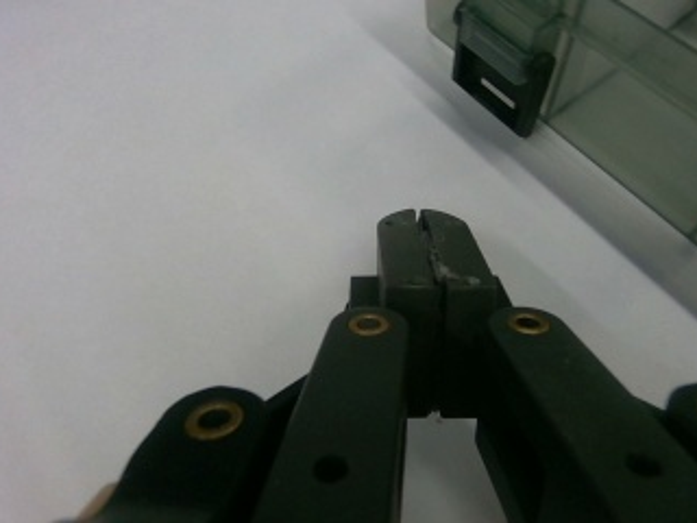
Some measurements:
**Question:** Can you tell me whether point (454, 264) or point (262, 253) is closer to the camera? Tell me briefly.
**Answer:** The nearer to the camera, of point (454, 264) and point (262, 253), is point (454, 264).

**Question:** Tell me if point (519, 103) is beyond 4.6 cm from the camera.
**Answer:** Yes

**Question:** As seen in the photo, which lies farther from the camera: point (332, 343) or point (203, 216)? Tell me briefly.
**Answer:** Given point (332, 343) and point (203, 216), the farther one from the lens is point (203, 216).

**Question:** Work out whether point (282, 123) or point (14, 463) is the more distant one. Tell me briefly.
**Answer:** Depth comparison of point (282, 123) and point (14, 463): the farther is point (282, 123).

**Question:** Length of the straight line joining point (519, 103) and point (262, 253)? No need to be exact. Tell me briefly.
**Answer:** The distance of point (519, 103) from point (262, 253) is about 7 cm.

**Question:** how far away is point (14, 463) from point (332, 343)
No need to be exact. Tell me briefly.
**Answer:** The 3D distance between point (332, 343) and point (14, 463) comes to 9 cm.

